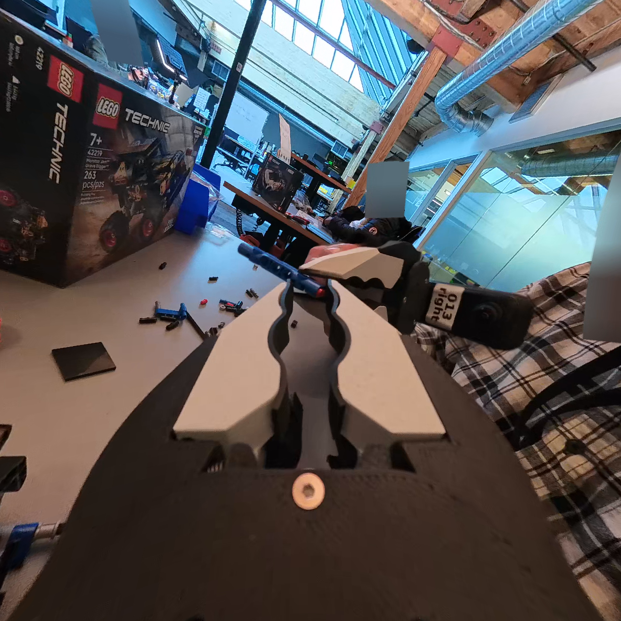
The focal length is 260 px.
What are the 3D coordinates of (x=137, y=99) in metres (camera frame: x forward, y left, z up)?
(0.237, 0.157, 0.193)

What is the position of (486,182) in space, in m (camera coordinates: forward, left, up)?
(3.836, -2.588, 1.883)

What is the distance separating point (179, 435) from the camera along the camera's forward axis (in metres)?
0.063

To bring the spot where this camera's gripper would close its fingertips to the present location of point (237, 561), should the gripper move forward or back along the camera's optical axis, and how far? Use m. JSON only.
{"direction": "back", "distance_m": 0.111}

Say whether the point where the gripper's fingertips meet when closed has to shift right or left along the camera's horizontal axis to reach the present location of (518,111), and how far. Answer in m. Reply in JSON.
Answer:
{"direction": "right", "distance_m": 2.631}

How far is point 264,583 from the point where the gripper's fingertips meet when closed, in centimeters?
12.6

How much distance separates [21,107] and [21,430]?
0.222m

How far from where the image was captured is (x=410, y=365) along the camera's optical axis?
8.2cm

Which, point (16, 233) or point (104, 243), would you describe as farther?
point (104, 243)

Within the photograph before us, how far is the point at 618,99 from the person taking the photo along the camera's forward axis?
6.829 feet

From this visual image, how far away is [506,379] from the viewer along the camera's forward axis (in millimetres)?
294

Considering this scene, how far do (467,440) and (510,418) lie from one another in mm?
274

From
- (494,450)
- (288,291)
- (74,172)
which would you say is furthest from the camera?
(74,172)

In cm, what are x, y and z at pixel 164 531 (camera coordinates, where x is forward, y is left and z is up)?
(4.4, 2.5, -3.7)

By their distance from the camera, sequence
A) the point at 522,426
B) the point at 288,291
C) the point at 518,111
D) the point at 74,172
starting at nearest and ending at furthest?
the point at 288,291, the point at 74,172, the point at 522,426, the point at 518,111

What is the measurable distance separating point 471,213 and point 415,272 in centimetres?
456.6

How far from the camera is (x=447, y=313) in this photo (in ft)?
0.772

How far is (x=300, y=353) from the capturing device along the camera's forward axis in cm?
38.0

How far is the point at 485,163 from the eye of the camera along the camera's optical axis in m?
3.698

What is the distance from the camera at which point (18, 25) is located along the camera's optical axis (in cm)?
16.9

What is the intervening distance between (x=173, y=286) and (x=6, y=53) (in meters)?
0.228

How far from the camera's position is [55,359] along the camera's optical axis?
0.199 metres

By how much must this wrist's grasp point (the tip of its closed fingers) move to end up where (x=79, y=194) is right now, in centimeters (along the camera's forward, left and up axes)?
(7.0, 19.7, 8.3)

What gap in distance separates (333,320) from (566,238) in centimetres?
392.7

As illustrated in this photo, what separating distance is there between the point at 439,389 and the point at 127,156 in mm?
333

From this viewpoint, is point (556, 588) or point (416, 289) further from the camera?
point (416, 289)
